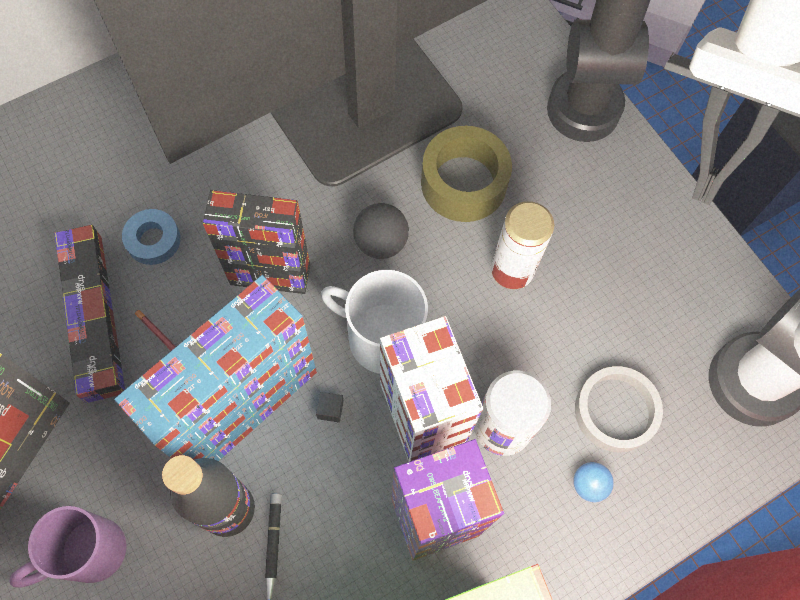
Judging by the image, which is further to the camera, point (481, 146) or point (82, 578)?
point (481, 146)

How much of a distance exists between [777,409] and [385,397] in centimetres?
43.7

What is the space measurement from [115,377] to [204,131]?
0.958 ft

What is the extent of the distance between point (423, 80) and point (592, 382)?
454mm

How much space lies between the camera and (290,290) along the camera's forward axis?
3.302ft

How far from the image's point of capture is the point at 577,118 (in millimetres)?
1069

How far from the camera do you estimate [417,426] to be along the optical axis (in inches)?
30.94

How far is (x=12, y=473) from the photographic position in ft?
2.968

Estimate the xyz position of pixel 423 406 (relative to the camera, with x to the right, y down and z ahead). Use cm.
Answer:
(2.2, 10.0, 79.3)

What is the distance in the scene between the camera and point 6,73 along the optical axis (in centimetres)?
106.0

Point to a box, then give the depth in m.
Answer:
[223, 376], 0.771 m

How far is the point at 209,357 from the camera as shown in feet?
2.549

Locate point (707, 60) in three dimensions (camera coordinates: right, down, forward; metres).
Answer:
(0.217, -0.169, 0.596)

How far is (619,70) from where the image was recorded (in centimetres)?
97.4

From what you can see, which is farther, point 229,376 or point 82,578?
point 82,578

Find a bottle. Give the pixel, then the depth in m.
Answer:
[208, 495], 0.755 m

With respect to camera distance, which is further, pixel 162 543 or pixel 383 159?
pixel 383 159

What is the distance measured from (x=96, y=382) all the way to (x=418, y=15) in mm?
561

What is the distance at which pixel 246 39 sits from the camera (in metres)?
0.862
